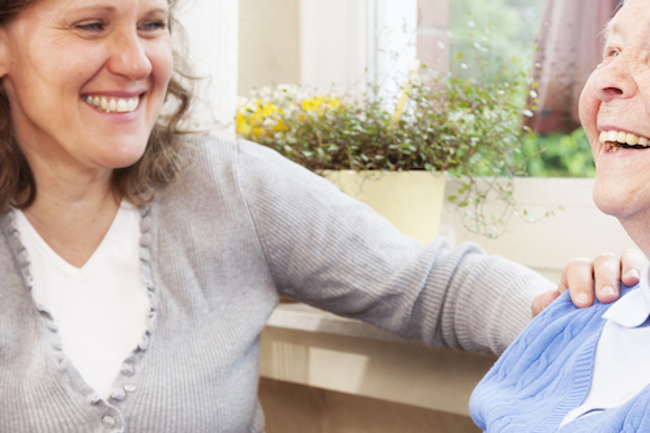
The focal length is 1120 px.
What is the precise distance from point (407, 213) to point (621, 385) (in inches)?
33.3

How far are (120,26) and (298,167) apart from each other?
1.05ft

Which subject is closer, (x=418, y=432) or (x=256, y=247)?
(x=256, y=247)

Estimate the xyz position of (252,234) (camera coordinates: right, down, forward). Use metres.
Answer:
(-0.10, 0.02, 1.57)

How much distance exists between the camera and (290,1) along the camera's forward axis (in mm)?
2367

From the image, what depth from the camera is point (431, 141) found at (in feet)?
5.78

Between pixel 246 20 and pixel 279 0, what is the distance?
9cm

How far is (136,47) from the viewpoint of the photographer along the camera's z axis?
151 centimetres

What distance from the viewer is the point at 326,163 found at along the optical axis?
1823mm

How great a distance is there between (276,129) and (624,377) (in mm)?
1021

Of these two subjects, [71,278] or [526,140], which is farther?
[526,140]

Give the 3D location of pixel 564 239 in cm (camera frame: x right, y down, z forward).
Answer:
(40, 4, 187)

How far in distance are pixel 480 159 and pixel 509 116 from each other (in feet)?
0.27

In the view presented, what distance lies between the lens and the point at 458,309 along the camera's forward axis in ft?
4.82

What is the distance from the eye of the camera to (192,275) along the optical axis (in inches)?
59.6

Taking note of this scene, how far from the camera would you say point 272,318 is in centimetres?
189

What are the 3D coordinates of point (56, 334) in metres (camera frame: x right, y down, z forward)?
(-0.34, 0.15, 1.41)

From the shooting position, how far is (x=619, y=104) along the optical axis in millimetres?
964

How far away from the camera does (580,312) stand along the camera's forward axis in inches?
43.5

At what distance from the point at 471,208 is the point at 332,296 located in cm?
48

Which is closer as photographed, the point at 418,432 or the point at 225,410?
the point at 225,410
